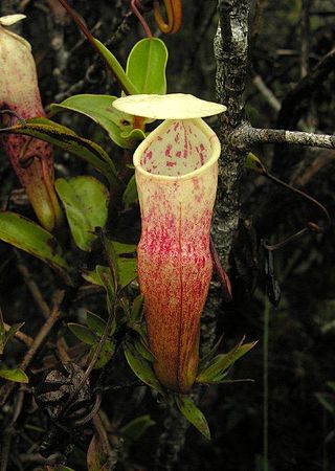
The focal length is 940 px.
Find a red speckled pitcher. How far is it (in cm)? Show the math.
Position in the image: (176, 242)
Edges: (172, 388), (178, 120)
Size in pixels = sqrt((178 - 172)^2 + (388 - 120)^2) = 268 px
Physical size ≈ 14.0 cm
Depth = focal length * physical size / size in pixels = 940 * 14.0 / 268 = 49.1 cm
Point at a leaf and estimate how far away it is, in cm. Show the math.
Position in the image: (103, 117)
Edges: (67, 98), (142, 138)
Size in pixels = sqrt((142 - 67)^2 + (138 - 98)^2) = 85 px
Physical size ≈ 4.8 cm
Depth = focal length * physical size / size in pixels = 940 * 4.8 / 85 = 53.1 cm
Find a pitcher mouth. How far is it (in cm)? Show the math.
Position in the image: (177, 150)
Edges: (134, 163), (217, 138)
Size in pixels = sqrt((217 - 134)^2 + (163 - 138)^2) = 87 px
Physical size ≈ 4.8 cm
Depth = focal length * physical size / size in pixels = 940 * 4.8 / 87 = 51.9 cm
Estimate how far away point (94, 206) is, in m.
0.582
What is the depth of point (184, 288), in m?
0.487
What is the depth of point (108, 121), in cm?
52.7
